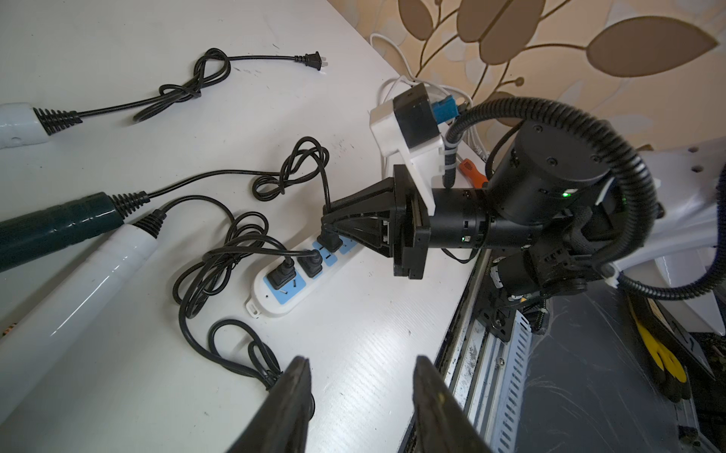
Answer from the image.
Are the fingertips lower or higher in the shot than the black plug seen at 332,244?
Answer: lower
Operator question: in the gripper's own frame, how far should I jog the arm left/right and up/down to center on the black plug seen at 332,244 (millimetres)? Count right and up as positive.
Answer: [-34, -62]
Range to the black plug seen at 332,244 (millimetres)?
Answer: 294
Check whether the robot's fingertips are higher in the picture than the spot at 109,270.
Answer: no
